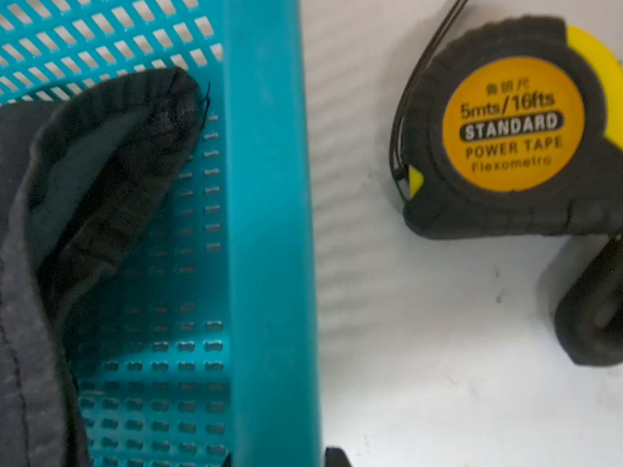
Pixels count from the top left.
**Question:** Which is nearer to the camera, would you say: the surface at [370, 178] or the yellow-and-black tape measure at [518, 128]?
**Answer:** yellow-and-black tape measure at [518, 128]

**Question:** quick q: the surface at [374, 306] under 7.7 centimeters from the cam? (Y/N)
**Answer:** N.

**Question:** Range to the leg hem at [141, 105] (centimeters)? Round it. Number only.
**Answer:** 16

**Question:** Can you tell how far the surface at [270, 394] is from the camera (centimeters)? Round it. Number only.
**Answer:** 6

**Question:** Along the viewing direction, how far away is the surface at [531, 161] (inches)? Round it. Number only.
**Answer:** 5

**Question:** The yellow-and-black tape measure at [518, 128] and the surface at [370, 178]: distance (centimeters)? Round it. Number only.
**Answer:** 6

